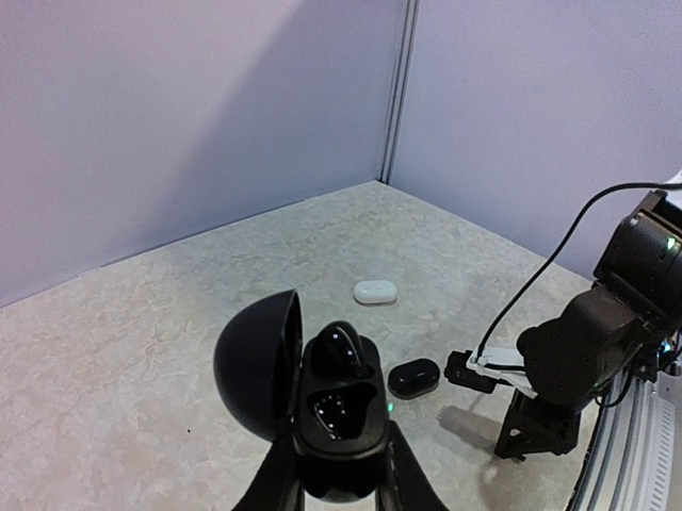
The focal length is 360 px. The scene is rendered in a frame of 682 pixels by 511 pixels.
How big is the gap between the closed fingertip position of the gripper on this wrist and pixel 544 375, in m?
0.176

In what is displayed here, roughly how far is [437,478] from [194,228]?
0.585 metres

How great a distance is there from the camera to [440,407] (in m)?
0.383

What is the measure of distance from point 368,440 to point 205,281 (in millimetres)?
508

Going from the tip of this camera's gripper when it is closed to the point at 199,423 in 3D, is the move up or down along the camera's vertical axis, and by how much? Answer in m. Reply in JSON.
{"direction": "down", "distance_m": 0.127}

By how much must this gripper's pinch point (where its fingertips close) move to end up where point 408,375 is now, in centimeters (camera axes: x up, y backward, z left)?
(-9.1, -30.3, -8.1)

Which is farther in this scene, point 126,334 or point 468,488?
point 126,334

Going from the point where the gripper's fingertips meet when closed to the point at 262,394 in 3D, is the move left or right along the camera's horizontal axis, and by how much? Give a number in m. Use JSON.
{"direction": "left", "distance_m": 0.018}

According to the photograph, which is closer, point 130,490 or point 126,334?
point 130,490

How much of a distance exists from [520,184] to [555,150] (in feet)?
0.402

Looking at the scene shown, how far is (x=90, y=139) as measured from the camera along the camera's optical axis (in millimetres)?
443

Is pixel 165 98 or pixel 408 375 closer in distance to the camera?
pixel 408 375

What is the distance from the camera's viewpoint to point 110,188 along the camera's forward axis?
1.648 ft

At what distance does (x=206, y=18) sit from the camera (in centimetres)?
48.5

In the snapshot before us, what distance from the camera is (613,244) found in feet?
0.710

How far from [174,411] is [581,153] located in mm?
863

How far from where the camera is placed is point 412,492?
60mm

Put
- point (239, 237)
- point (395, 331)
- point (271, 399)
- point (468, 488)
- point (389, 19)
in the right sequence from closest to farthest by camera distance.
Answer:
point (271, 399), point (468, 488), point (395, 331), point (239, 237), point (389, 19)

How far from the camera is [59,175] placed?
1.398 ft

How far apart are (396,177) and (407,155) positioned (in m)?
0.077

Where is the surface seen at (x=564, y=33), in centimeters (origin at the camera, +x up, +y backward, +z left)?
(46.7, -57.9, -48.7)

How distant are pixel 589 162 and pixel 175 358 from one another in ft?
2.781

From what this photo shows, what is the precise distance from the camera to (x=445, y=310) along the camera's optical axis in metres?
0.539

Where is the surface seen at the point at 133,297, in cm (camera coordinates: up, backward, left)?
(-7.0, -47.6, 30.1)

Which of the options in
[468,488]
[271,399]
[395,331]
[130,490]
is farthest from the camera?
[395,331]

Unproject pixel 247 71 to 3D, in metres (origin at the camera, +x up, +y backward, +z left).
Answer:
(0.326, -0.594, 0.164)

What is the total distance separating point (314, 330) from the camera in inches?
18.70
